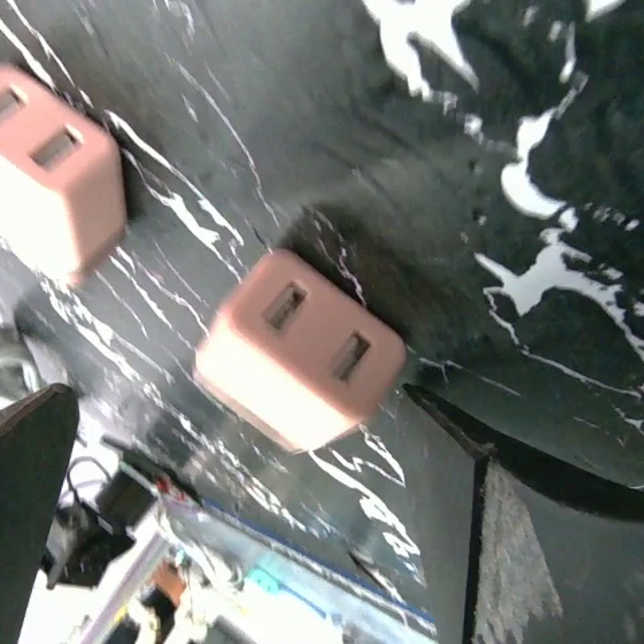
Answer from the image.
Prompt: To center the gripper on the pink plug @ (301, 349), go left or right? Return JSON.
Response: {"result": "right"}

